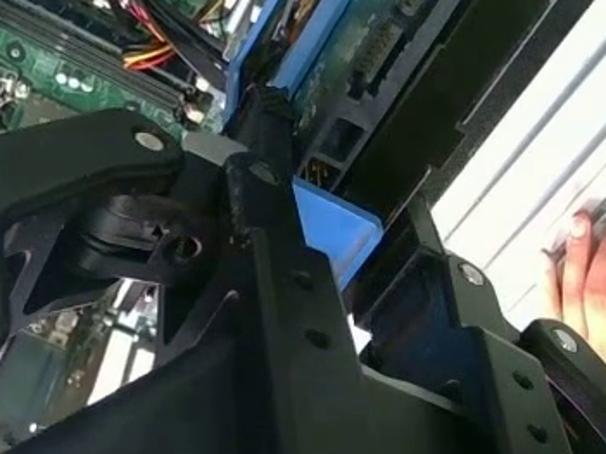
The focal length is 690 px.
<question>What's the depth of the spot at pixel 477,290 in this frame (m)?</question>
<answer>0.122 metres.</answer>
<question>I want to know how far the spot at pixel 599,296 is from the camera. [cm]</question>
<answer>46.7 centimetres.</answer>
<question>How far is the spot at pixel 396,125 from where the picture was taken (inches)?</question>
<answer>4.9 inches.</answer>
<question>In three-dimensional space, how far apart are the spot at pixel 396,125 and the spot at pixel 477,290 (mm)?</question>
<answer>33 millimetres.</answer>
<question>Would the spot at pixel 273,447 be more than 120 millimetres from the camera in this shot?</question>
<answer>No.</answer>
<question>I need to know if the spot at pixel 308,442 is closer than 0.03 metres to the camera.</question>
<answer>No.</answer>
